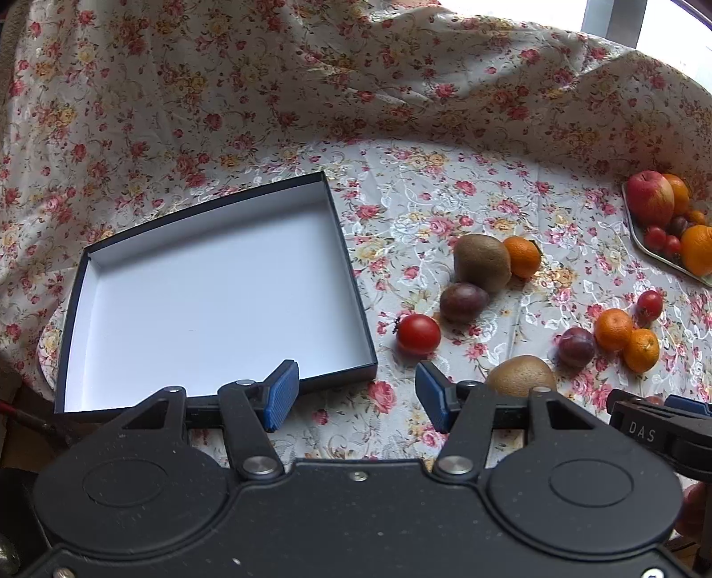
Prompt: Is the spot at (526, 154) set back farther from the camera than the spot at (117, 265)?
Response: yes

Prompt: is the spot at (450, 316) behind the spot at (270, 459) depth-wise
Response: yes

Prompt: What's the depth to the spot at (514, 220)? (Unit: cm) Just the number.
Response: 34.2

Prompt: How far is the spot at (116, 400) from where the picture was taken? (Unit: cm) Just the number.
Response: 25.6

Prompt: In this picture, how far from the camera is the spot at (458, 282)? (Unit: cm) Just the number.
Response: 27.8

